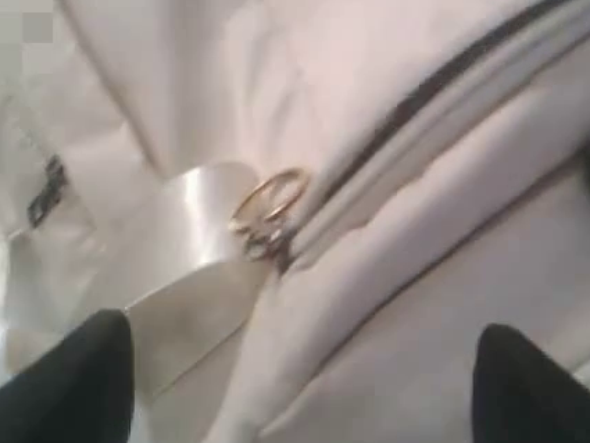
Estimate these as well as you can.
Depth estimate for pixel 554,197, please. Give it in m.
Its depth is about 0.163 metres.
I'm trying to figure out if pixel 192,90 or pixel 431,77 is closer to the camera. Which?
Pixel 431,77 is the nearer one.
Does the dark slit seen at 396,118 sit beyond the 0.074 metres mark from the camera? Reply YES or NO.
YES
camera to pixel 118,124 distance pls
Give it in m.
The camera is 0.290 metres from pixel 118,124.
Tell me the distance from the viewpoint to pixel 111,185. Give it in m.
The depth is 0.288 metres.
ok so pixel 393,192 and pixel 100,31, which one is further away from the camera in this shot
The farther one is pixel 100,31.
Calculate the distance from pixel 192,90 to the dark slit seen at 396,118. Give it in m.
Approximately 0.129 metres.
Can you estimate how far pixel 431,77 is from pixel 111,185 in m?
Just about 0.163 metres.
